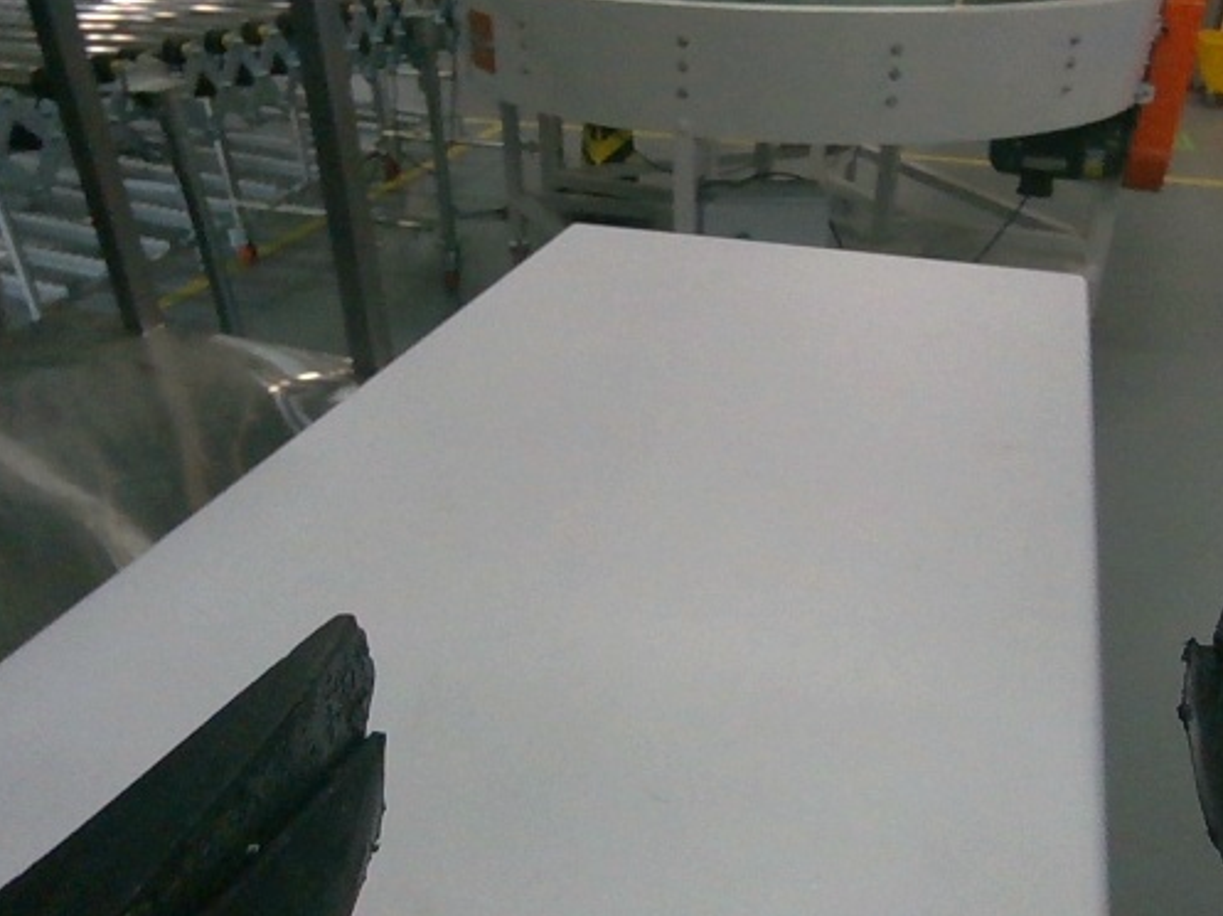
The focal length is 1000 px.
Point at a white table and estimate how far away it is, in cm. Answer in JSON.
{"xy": [732, 557], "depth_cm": 53.4}
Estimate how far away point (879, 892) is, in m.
0.355
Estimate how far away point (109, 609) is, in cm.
48.7
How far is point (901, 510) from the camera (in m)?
0.576
